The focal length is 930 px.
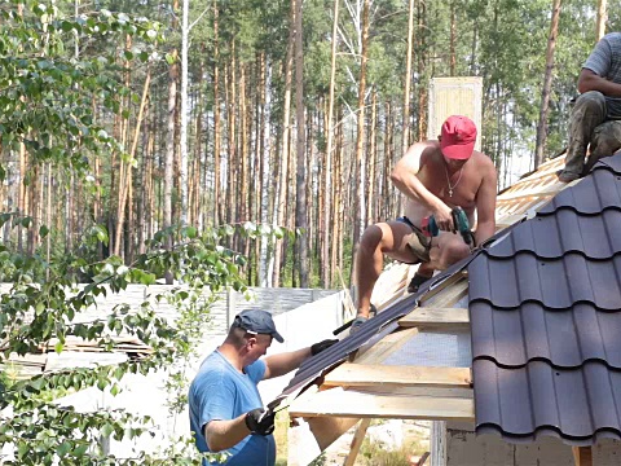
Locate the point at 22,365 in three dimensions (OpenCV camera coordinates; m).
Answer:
(-5.70, 2.63, 18.63)

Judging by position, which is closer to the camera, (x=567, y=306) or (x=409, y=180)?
(x=567, y=306)

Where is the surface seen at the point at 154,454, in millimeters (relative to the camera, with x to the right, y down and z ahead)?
(-778, 1108, 4672)

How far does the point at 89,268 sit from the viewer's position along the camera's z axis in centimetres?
447

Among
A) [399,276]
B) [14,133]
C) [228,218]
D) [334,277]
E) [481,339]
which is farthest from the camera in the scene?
[228,218]

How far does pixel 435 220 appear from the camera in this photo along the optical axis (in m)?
4.92

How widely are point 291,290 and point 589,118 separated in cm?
2373

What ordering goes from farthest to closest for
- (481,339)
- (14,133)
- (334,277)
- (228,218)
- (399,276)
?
(228,218)
(334,277)
(399,276)
(14,133)
(481,339)

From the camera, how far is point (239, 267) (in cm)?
493

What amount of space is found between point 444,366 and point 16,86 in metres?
2.30

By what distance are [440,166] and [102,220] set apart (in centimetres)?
4777

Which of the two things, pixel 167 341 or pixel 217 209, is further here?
pixel 217 209

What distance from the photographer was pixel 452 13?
3962 cm

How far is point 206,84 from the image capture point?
49451 mm

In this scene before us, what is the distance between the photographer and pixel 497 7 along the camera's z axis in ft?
130

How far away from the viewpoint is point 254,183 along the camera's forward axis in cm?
4864

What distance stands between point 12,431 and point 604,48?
3.79 meters

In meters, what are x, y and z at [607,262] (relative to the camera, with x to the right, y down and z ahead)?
(1.26, 0.12, 3.90)

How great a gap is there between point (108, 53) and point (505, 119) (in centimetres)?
5342

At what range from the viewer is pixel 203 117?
57.7m

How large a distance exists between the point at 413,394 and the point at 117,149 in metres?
1.93

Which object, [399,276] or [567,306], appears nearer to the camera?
[567,306]

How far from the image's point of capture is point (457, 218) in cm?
481
